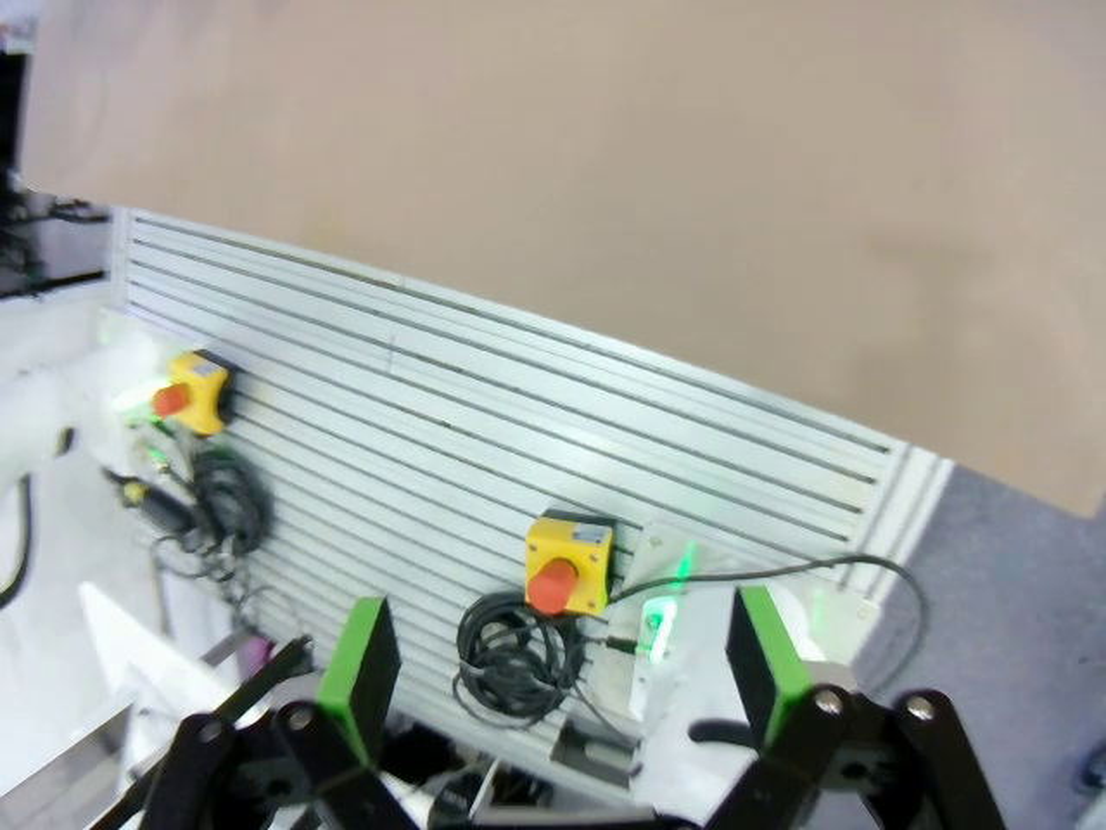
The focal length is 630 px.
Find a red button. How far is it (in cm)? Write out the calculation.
Position in the image: (550, 587)
Edges: (539, 610), (564, 561)
Apparent size = sqrt((564 - 539)^2 + (610 - 561)^2) = 55 px
Real size ≈ 4.9 cm
Distance from the camera = focal length * real size / apparent size = 630 * 4.9 / 55 = 56.1 cm
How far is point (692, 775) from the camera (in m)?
0.354
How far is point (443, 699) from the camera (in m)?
0.756
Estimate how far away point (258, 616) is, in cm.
83.6
